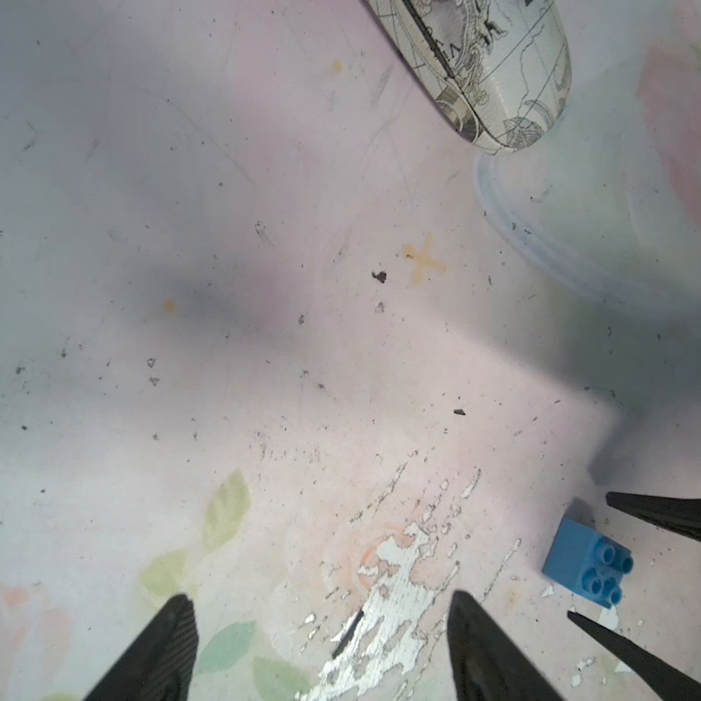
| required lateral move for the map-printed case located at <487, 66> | right |
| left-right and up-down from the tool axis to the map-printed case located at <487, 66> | 6 centimeters to the right / 12 centimeters up |
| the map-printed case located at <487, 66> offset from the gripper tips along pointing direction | 12 centimeters |
